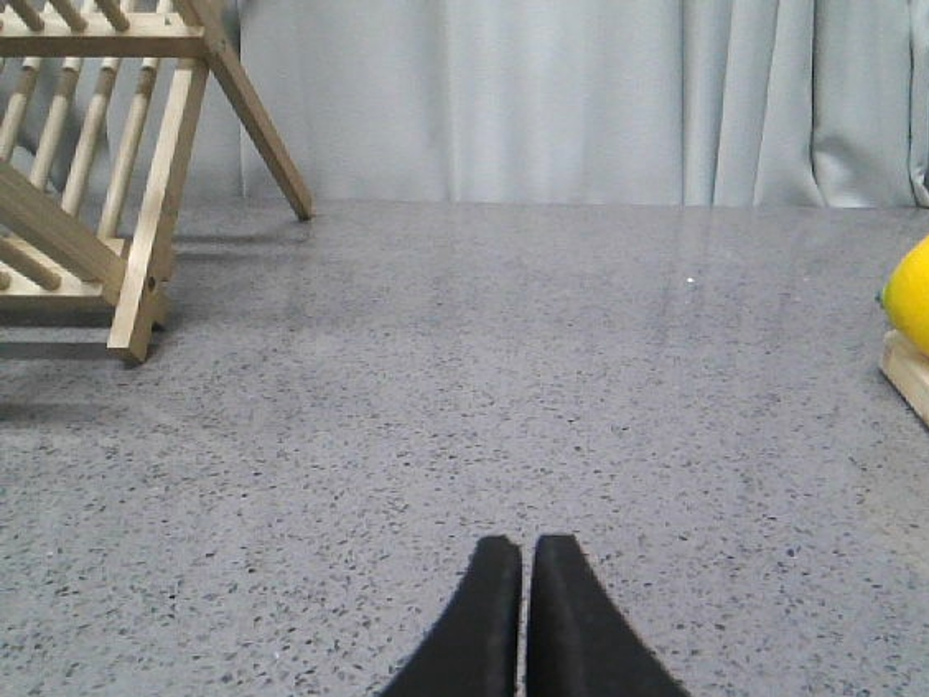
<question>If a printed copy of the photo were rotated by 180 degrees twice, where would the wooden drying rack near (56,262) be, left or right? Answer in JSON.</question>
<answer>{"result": "left"}</answer>
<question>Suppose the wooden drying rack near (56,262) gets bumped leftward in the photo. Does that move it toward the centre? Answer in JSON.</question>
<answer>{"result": "no"}</answer>
